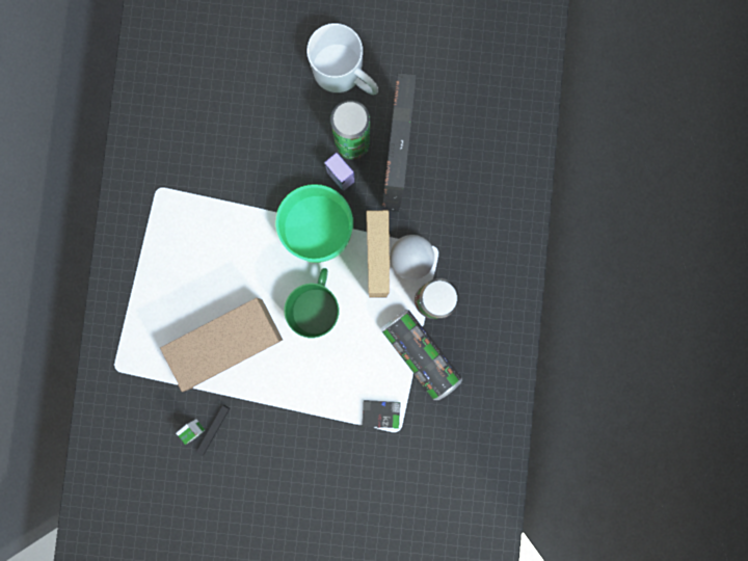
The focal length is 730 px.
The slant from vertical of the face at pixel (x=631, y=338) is 0°.
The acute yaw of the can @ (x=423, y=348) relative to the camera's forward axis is 41°.
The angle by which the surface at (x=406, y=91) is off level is 0°.
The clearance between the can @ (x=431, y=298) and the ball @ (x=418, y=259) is 0.011 m.
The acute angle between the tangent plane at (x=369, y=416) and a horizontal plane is 0°.
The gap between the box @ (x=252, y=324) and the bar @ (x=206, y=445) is 0.044 m.
